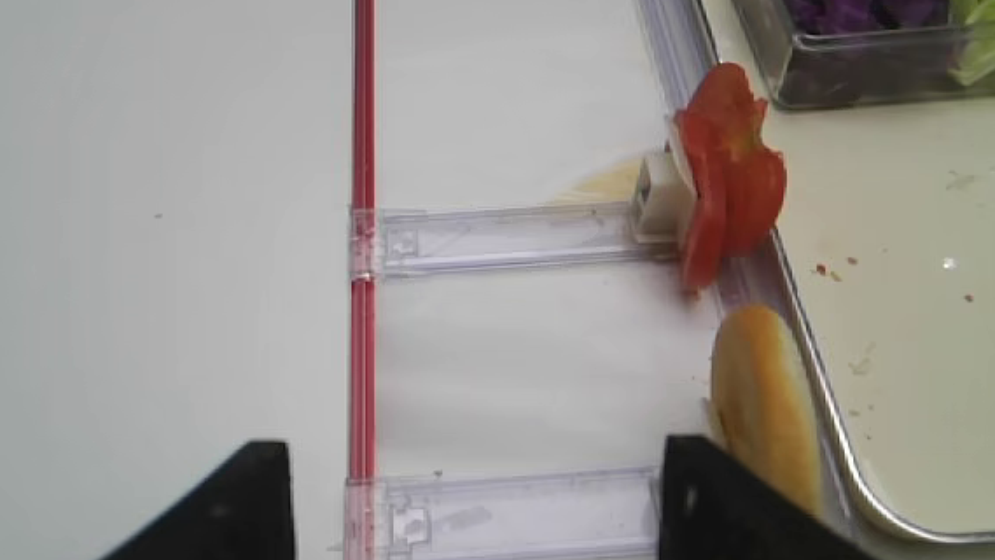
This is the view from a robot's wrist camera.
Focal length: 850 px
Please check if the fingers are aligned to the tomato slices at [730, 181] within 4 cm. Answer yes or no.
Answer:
No
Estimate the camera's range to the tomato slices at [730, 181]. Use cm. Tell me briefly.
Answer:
36.3 cm or so.
